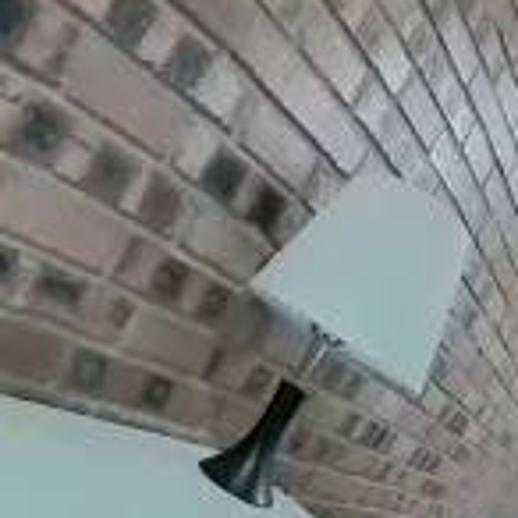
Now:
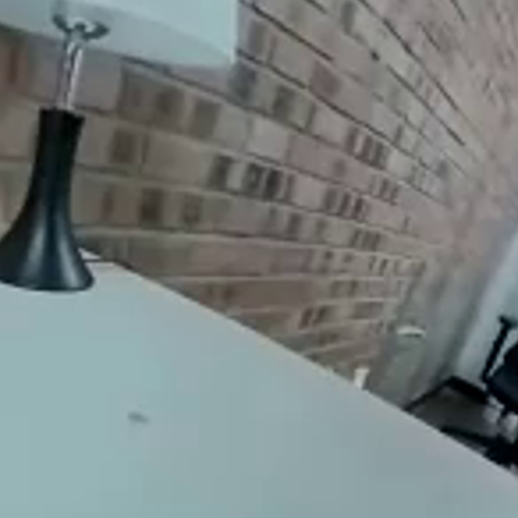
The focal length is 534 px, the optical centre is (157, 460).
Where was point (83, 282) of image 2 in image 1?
[267, 500]
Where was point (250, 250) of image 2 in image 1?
[349, 484]
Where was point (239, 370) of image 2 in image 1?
out of view
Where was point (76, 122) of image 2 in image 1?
[302, 396]
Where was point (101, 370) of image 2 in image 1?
out of view
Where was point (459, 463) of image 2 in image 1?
out of view
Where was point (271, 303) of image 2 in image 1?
out of view
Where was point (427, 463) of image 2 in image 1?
out of view
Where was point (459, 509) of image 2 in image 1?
out of view
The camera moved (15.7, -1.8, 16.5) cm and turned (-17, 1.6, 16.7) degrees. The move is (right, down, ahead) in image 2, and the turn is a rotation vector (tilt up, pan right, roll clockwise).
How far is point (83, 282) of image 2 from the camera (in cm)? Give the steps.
In image 1: (267, 500)
Lens distortion: too large to triangulate
Depth by eye ≈ 42.9 cm
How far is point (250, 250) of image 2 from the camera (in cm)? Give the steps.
In image 1: (349, 484)
Lens distortion: too large to triangulate
Depth by eye ≈ 82.5 cm
